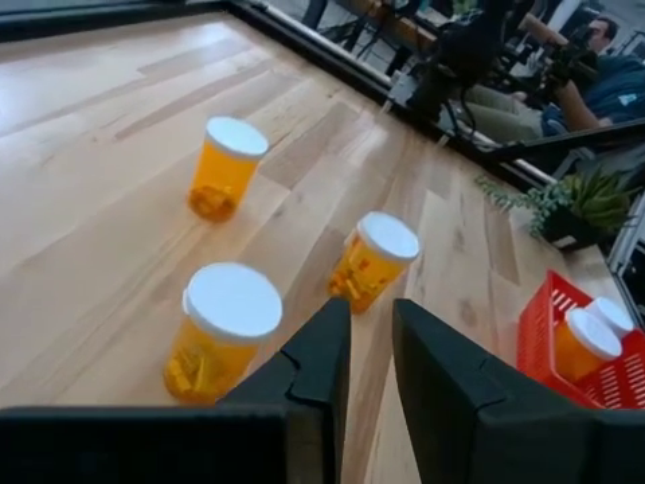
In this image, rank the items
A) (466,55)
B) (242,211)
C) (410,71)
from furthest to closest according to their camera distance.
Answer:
(410,71), (466,55), (242,211)

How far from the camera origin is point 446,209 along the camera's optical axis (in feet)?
1.775

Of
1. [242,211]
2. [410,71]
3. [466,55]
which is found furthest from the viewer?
[410,71]

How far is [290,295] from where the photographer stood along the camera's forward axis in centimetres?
31.7

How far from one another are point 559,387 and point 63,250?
0.335m

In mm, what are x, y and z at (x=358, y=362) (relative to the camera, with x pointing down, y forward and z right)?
(83, 298, 25)

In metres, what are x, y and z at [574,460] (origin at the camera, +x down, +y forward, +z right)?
(0.020, 0.039, 0.023)

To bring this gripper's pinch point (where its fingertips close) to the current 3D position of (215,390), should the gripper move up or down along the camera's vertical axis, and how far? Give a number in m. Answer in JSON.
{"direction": "down", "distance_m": 0.056}

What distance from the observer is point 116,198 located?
313mm

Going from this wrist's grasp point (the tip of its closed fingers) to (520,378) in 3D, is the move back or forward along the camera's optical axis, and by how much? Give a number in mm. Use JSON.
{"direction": "back", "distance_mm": 44}

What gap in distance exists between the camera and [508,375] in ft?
0.217

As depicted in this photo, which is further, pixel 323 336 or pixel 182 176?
pixel 182 176

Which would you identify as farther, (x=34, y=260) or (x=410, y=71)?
(x=410, y=71)

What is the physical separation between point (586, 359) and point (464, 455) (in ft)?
1.077

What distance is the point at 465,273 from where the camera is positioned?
446mm

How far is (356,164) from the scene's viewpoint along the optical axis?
20.55 inches

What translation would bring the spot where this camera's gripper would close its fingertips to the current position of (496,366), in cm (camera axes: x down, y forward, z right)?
(0.0, -4.0, 1.5)

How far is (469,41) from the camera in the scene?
2.079 feet

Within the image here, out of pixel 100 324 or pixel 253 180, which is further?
pixel 253 180

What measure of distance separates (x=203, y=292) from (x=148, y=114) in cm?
27.6

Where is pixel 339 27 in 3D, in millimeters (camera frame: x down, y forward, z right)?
(-1111, 2253, 88)

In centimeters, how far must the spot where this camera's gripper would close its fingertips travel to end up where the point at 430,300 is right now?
29.1

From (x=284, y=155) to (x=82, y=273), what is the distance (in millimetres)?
252

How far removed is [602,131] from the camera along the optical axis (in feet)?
2.163

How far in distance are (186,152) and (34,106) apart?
11.7 centimetres

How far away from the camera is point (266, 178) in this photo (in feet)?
1.367

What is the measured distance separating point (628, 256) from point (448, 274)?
0.402m
